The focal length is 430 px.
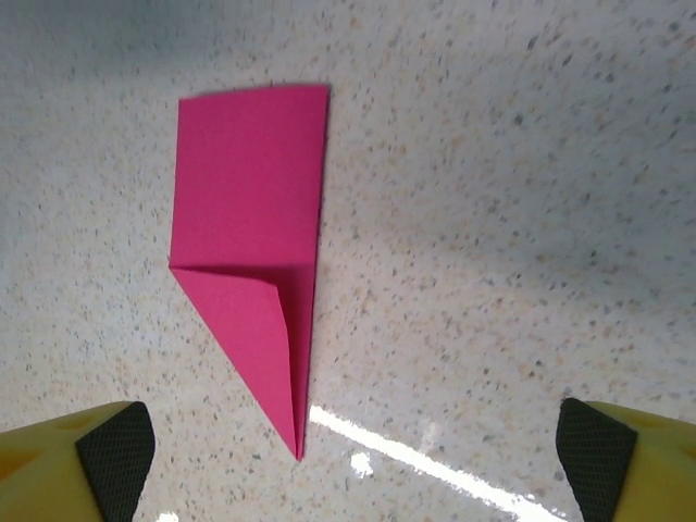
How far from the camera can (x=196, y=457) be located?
249mm

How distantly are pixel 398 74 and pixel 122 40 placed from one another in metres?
0.209

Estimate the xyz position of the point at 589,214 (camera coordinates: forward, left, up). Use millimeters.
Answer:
(164, -93, 20)

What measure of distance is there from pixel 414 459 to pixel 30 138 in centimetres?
36.7

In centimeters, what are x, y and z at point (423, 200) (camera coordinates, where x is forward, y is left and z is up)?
(19.3, -3.4, 2.9)

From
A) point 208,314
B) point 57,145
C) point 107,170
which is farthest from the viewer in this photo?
point 57,145

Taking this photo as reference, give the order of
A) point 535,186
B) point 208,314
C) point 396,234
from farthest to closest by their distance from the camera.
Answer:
1. point 208,314
2. point 396,234
3. point 535,186

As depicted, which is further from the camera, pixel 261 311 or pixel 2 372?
pixel 2 372

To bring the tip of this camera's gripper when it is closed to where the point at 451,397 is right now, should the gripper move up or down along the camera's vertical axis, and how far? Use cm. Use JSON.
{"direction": "down", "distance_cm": 2.3}

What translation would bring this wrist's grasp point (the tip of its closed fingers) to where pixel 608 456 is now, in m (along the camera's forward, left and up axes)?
(-0.017, -0.045, 0.000)

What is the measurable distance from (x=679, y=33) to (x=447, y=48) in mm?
85

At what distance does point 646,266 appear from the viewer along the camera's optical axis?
0.156m

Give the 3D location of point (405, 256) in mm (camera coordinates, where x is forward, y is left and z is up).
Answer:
(197, -26, 4)

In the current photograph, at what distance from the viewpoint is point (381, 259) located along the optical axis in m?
0.202

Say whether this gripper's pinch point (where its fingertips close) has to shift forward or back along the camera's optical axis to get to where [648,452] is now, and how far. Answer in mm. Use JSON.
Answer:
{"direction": "back", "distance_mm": 27}

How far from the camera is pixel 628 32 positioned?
0.525ft

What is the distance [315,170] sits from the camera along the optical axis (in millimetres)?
216

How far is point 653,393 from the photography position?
0.154 meters

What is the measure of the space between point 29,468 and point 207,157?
21.1cm

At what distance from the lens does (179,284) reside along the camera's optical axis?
25.5 cm

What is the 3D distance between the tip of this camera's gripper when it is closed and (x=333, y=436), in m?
0.128

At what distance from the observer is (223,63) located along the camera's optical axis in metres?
0.247

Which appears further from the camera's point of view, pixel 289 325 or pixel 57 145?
pixel 57 145

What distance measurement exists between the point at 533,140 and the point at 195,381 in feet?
0.718

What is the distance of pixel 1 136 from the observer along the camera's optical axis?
0.352 metres

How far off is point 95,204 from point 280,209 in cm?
16.0
